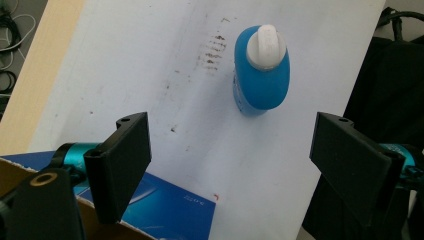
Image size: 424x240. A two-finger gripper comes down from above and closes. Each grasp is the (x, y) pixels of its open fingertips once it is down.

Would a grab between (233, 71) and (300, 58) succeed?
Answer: Yes

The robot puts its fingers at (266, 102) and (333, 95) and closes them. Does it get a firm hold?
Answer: No

